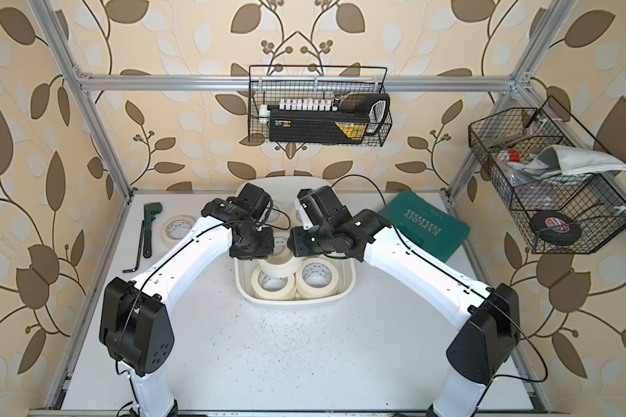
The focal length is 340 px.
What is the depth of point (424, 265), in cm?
52.0
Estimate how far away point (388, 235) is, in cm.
56.5
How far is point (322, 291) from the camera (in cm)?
90.4
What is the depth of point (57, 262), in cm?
89.3
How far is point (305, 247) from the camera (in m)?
0.741
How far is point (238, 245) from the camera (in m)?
0.710
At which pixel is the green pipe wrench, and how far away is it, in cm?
(151, 209), 116.8 cm
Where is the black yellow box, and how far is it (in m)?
(352, 120), 0.855 m
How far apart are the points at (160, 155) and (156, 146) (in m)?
0.034
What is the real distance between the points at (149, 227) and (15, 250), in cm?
42.5
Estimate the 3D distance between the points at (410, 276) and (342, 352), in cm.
42.8
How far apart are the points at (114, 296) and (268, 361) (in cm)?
50.5
